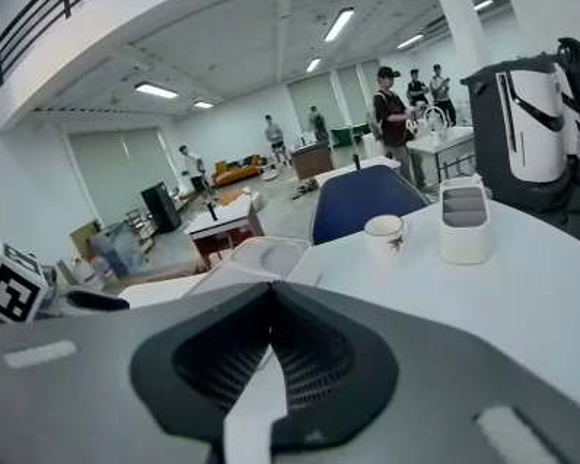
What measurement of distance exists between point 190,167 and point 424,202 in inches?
200.06

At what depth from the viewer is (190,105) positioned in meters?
4.363

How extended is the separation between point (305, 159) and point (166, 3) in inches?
132.95

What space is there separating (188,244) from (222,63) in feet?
10.475

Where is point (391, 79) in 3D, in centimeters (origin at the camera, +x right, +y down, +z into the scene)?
(117.6, -161.8, 194.6)

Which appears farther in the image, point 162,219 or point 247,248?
point 162,219

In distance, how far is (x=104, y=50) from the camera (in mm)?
1140

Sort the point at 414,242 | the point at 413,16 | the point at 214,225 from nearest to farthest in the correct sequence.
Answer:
the point at 414,242 → the point at 214,225 → the point at 413,16

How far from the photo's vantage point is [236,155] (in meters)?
5.146

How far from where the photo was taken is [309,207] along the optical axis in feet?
10.799

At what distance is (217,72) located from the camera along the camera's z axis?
10.815 feet

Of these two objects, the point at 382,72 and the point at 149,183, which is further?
the point at 149,183

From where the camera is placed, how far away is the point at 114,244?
8.445ft

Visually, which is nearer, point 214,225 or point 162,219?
point 214,225

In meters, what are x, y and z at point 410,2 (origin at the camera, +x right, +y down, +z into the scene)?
(2.151, -3.600, 2.138)

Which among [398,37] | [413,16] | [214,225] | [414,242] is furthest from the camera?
[398,37]

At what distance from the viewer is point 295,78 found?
4362 millimetres

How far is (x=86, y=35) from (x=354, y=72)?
17.549 feet

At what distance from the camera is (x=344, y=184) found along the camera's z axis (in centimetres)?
83.1

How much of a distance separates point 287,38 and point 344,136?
3.056 meters

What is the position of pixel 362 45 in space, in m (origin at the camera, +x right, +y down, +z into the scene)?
(1.813, -4.207, 3.845)

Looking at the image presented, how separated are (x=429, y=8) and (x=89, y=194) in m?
6.853

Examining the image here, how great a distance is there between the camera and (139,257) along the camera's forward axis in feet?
9.911
